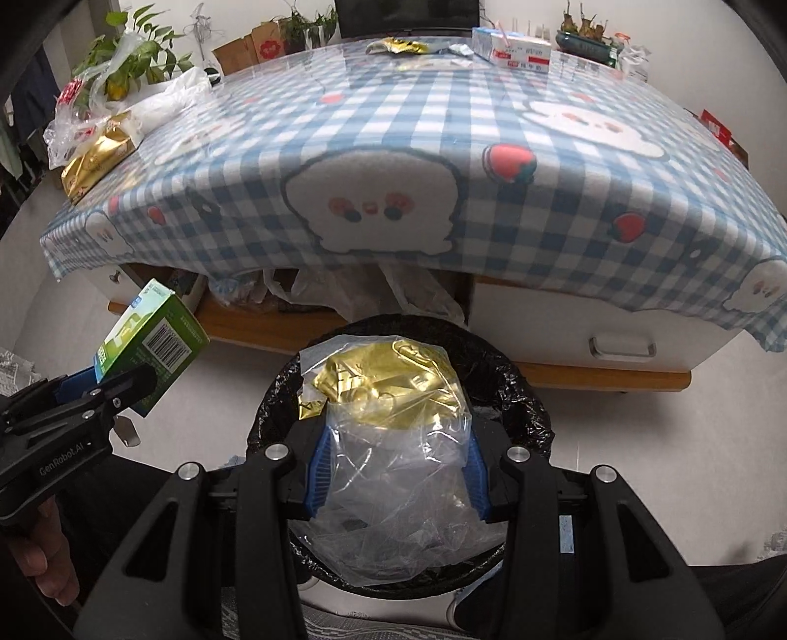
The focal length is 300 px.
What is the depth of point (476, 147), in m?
0.126
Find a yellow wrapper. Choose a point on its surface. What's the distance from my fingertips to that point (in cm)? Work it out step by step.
Where the fingertips would meet: pixel (404, 404), depth ≈ 12.9 cm
Yellow wrapper: pixel (403, 383), depth ≈ 9.4 cm
Ahead = object depth − fingertip depth = 9.4 − 12.9 = -3.5 cm
Right of the fingertips ≈ -0.1 cm
Down from the fingertips ≈ -1.7 cm
Straight-line distance = √(ahead² + right² + down²) = √((-3.5)² + (-0.1)² + (-1.7)²) = 3.9 cm
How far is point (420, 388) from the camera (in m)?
0.094
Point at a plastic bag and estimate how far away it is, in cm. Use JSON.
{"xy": [498, 394], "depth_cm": 27.1}
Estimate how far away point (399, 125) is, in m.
0.144
